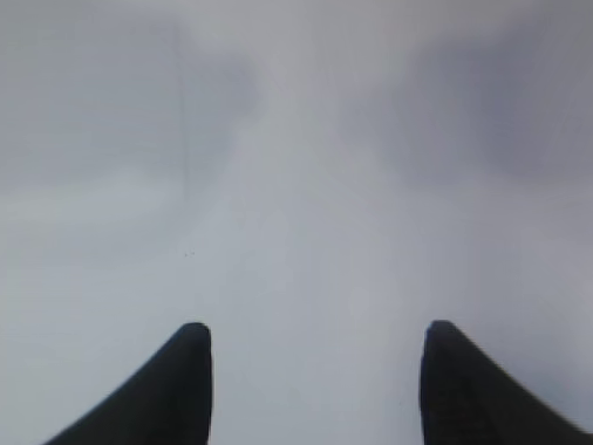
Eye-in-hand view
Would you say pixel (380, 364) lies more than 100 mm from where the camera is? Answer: Yes
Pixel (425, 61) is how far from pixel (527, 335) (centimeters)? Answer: Roughly 13.2 cm
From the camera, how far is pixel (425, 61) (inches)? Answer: Roughly 9.3 in
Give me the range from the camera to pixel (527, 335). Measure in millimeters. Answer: Roughly 263 mm
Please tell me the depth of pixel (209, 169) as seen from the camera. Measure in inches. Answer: Roughly 9.2 in
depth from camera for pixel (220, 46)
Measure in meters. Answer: Roughly 0.226 m
